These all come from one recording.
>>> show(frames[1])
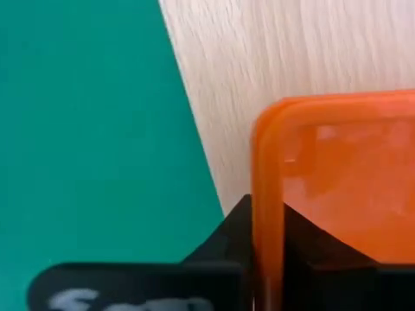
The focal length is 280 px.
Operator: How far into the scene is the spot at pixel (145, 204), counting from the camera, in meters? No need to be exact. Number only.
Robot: 0.30
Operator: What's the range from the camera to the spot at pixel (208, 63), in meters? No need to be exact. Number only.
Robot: 0.13
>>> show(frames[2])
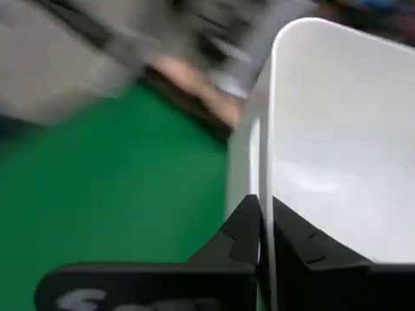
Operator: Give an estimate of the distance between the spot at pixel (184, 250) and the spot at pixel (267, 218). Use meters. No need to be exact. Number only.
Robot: 0.37
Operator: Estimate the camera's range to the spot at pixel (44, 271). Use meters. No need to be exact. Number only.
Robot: 0.34
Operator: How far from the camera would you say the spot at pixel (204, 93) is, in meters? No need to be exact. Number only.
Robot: 0.65
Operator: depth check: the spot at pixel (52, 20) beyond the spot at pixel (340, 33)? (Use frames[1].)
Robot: yes
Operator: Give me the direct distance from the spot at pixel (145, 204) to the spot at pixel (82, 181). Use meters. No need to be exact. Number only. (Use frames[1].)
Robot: 0.07
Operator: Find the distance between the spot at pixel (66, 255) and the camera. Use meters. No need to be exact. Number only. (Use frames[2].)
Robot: 0.36
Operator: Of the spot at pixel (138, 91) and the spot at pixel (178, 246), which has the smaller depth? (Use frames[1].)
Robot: spot at pixel (138, 91)
